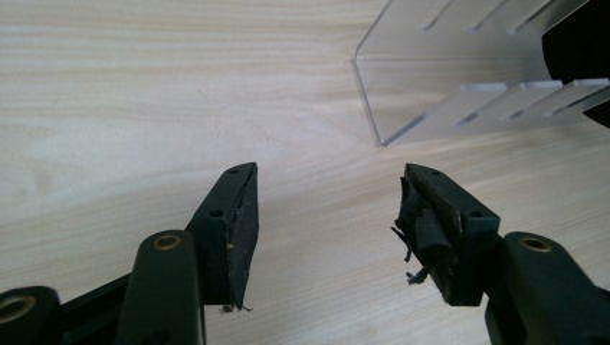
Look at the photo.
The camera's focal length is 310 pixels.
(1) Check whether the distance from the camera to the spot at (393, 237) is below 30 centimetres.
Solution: yes
